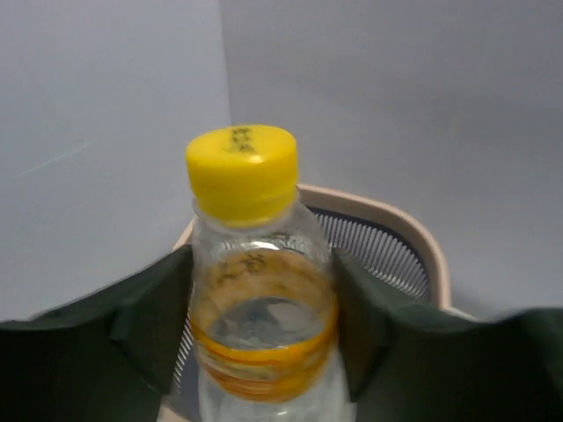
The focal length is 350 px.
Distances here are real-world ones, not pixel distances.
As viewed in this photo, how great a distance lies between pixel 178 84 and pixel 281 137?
46.5 centimetres

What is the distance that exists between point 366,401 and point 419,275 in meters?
0.270

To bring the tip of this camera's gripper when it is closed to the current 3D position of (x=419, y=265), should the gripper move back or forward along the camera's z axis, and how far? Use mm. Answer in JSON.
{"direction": "forward", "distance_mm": 185}

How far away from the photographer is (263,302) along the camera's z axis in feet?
0.398

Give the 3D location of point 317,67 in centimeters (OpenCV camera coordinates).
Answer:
(6.2, -21.4, 50.1)

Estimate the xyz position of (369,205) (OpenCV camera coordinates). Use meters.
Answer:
(0.096, -0.009, 0.353)

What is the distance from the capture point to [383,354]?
0.247 ft

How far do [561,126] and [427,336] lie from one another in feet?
1.458

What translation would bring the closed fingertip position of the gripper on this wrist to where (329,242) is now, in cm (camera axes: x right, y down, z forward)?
(6.9, 1.6, 25.2)

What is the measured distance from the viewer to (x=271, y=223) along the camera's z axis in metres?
0.122

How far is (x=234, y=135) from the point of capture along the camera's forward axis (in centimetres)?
12.5

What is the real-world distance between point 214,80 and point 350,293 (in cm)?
55.7

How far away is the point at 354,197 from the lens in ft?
1.177

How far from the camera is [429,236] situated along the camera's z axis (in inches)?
12.82

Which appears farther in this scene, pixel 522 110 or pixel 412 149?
pixel 412 149

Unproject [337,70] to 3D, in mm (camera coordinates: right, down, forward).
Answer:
(88, -203, 486)

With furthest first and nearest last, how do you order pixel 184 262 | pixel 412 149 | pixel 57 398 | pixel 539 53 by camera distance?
pixel 412 149, pixel 539 53, pixel 184 262, pixel 57 398

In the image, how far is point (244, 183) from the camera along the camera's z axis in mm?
109

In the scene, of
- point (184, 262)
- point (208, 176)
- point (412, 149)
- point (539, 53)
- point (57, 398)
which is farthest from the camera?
point (412, 149)

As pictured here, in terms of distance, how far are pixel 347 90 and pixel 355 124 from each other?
0.171 ft

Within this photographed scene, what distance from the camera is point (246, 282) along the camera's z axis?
0.122 metres

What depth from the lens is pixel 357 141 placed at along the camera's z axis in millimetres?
539

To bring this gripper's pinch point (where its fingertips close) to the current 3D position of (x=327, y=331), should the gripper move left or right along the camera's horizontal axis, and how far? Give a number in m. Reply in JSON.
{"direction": "right", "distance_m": 0.025}

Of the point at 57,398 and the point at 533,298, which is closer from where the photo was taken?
the point at 57,398

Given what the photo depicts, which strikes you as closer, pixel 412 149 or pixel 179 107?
pixel 412 149

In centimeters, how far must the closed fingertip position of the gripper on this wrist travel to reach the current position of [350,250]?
26.6

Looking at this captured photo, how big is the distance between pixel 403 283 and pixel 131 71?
42.5 cm
